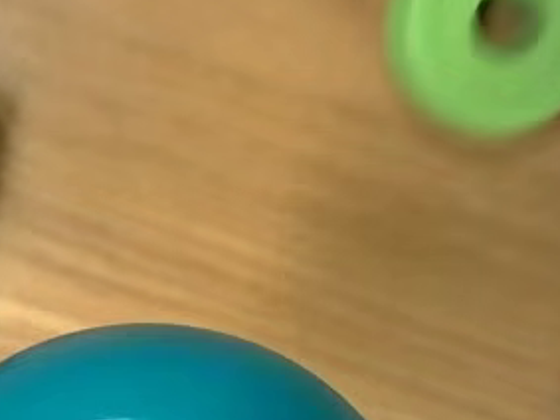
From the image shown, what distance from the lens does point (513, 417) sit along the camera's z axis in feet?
0.760

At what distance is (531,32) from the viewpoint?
0.648ft

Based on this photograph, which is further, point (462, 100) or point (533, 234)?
point (533, 234)

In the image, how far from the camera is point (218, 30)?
0.669 feet

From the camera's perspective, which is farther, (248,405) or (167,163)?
(167,163)

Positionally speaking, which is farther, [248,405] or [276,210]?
[276,210]

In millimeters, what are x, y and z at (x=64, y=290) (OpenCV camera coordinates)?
(-60, 22, 207)

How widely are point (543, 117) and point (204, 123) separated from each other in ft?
0.270

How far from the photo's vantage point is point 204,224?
0.691ft

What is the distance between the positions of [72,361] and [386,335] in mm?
153

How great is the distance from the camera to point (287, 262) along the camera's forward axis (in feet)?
0.707

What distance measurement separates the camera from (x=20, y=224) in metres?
0.203

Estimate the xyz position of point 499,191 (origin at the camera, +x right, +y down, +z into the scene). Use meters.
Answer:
(0.058, -0.004, 0.221)

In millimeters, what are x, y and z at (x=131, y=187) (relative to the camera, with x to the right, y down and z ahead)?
(-40, -6, 206)

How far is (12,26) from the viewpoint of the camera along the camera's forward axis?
0.642 ft

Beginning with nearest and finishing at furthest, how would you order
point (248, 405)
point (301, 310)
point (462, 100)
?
1. point (248, 405)
2. point (462, 100)
3. point (301, 310)

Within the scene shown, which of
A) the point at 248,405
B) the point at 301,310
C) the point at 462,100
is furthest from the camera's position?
the point at 301,310

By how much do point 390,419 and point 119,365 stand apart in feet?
0.533

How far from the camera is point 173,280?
211 mm

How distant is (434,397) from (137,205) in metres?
0.101

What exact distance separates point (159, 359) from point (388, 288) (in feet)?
0.483

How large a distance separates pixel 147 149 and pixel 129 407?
139 mm

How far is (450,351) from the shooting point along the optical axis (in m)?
0.226
